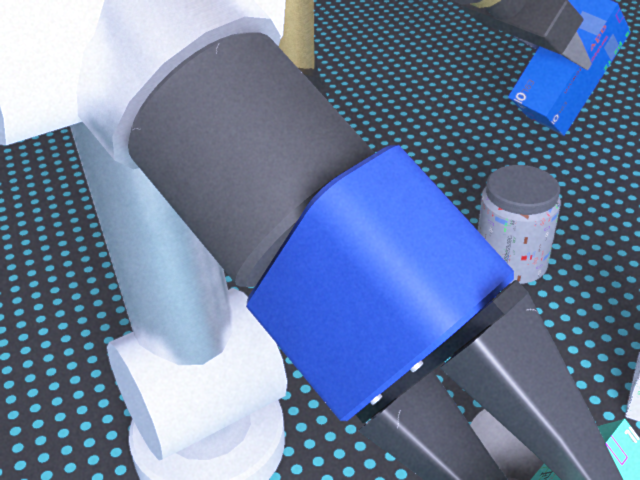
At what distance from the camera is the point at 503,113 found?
124.0 centimetres

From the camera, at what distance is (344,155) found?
28.2cm

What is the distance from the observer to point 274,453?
722 millimetres

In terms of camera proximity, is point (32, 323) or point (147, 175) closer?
point (147, 175)

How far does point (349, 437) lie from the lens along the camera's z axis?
76.8cm

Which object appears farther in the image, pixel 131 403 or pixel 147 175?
pixel 131 403

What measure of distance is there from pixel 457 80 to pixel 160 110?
1105 millimetres

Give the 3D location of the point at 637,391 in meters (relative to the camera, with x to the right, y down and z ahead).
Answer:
(0.302, 0.144, 0.753)

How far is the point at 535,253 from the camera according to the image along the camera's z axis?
899 millimetres

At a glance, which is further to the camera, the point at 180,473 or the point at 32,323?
the point at 32,323

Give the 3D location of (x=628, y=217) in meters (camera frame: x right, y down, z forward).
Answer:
(0.400, -0.029, 1.026)

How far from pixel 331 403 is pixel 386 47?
1.20 meters

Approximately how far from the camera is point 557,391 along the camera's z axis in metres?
0.26

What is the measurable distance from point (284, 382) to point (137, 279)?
0.537 feet

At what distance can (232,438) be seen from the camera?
71.0cm

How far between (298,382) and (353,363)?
54.7cm

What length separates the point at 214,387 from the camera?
0.65m
